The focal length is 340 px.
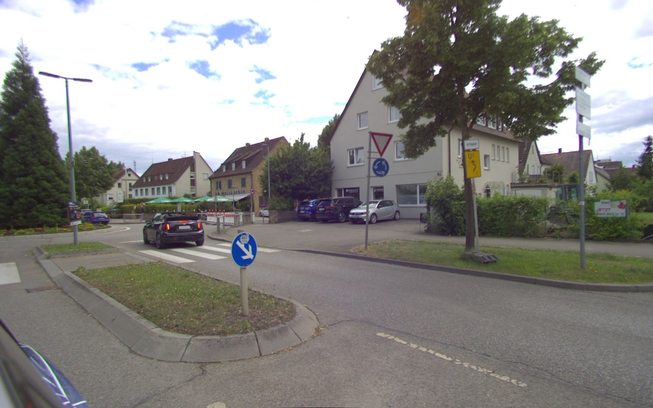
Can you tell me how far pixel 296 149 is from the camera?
2844 cm

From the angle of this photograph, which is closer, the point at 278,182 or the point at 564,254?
the point at 564,254

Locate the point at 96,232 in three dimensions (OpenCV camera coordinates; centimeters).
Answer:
(-1487, 192, 2246)

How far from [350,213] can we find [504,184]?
44.6ft

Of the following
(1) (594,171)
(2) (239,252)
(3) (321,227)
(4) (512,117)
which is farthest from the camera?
(1) (594,171)

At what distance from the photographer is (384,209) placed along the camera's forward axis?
21.5m

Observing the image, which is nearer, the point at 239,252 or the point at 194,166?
the point at 239,252

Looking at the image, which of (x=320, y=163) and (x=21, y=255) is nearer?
(x=21, y=255)

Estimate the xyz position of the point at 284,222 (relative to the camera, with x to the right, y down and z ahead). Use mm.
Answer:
(-2674, 1384, 24391)

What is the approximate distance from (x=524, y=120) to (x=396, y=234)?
6.58 metres

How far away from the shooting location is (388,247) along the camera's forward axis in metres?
10.4

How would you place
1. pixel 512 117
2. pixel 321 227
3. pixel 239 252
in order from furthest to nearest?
pixel 321 227, pixel 239 252, pixel 512 117

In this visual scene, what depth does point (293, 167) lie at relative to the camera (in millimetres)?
26899

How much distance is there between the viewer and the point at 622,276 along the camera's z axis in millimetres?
6152

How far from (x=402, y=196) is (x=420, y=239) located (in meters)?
12.6

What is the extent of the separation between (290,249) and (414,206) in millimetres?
14119

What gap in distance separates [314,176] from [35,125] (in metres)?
19.4

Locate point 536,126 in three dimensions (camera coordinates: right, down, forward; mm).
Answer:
(5729, -1966, 9042)

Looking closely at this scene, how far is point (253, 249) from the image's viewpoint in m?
11.9

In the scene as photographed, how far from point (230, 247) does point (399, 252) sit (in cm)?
669

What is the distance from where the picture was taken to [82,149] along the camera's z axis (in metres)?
48.0

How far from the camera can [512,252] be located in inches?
343

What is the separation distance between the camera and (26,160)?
2220 cm
